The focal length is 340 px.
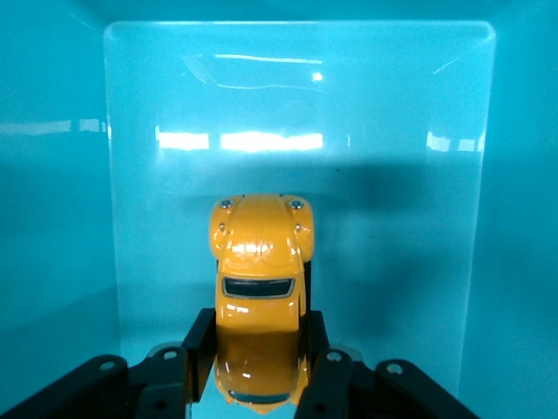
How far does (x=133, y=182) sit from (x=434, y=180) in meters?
0.180

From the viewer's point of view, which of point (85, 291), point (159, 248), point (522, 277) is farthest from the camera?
point (159, 248)

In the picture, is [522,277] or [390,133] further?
[390,133]

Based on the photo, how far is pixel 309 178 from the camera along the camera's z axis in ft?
0.661

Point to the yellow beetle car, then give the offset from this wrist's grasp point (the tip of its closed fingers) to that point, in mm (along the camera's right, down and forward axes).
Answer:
(261, 287), offset (2, -31, -24)

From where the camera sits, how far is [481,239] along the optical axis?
7.69 inches

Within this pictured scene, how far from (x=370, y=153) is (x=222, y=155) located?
0.087m

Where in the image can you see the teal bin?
(70, 227)

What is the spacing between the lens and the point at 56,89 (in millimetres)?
162

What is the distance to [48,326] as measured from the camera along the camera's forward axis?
16.2cm

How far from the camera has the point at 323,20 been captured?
0.597 feet

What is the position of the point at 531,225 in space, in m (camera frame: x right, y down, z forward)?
(0.119, 0.006, 0.160)

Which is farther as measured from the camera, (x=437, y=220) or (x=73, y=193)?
(x=437, y=220)

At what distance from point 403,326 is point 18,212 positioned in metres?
0.214

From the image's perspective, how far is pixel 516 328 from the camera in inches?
6.65

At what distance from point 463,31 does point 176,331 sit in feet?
0.806

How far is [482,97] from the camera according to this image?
188 mm

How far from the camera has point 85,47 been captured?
17.9cm

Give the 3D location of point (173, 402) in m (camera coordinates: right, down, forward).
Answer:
(-0.028, 0.049, 0.088)
